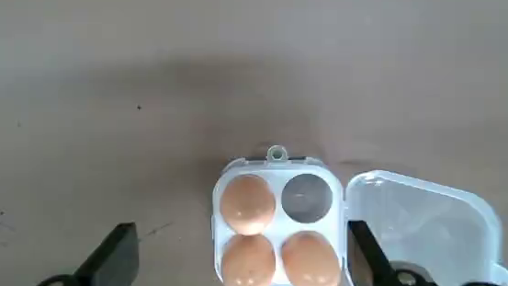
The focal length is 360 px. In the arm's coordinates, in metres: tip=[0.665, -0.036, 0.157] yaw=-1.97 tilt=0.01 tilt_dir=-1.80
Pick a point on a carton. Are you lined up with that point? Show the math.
Carton: pixel (278, 224)
Where the gripper would land: (253, 143)
Offset right in the picture ≈ 0.020 m
Offset up in the picture ≈ -0.061 m
Picture right, in the arm's axes = (cos(yaw), sin(yaw)) = (cos(-1.97), sin(-1.97)) = (-0.389, -0.921)
Picture up, in the arm's axes = (-sin(yaw), cos(yaw)) = (0.921, -0.389)
Move = offset right × picture right + offset up × picture up = 0.020 × (-0.389, -0.921) + (-0.061) × (0.921, -0.389) = (-0.064, 0.005) m
New position = tip + move = (0.665, -0.036) + (-0.064, 0.005) = (0.601, -0.031) m
Length of the move = √((-0.064)² + 0.005²) = 0.064 m
Lined up (within 0.02 m)? 0.064 ≥ 0.02, so no
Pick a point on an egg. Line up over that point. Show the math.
Egg: pixel (248, 204)
Where the gripper would land: (253, 143)
Offset right in the picture ≈ -0.003 m
Offset up in the picture ≈ -0.034 m
Picture right, in the arm's axes = (cos(yaw), sin(yaw)) = (cos(-1.97), sin(-1.97)) = (-0.389, -0.921)
Picture up, in the arm's axes = (-sin(yaw), cos(yaw)) = (0.921, -0.389)
Move = offset right × picture right + offset up × picture up = -0.003 × (-0.389, -0.921) + (-0.034) × (0.921, -0.389) = (-0.030, 0.016) m
New position = tip + move = (0.665, -0.036) + (-0.030, 0.016) = (0.635, -0.020) m
Length of the move = √((-0.030)² + 0.016²) = 0.034 m
Lined up to begin with (within 0.02 m)? 0.034 ≥ 0.02, so no
